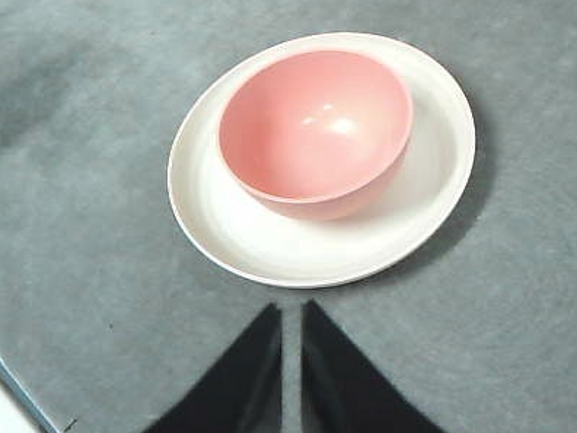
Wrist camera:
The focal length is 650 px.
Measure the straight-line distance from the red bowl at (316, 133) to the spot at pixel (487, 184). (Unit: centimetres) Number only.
11.4
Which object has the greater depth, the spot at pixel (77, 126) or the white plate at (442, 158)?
spot at pixel (77, 126)
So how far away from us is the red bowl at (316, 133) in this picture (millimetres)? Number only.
435
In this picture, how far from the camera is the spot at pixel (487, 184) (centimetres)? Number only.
40.3
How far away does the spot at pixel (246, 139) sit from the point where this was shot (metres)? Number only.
0.419
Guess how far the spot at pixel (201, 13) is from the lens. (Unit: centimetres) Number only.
55.8
